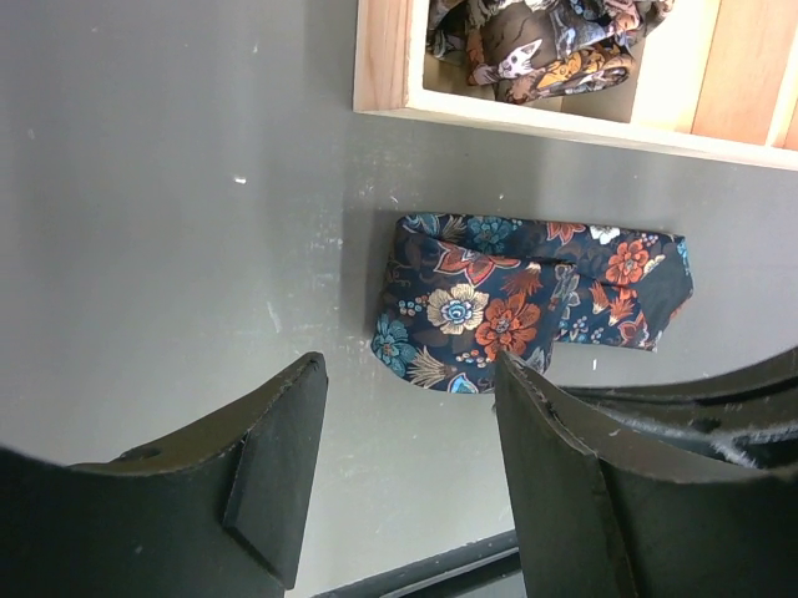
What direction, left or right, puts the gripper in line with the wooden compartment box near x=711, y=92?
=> right
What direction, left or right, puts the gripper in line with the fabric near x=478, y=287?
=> right
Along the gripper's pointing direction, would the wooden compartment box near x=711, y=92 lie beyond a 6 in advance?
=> yes
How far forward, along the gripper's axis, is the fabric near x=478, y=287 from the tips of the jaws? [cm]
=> 5.0 cm
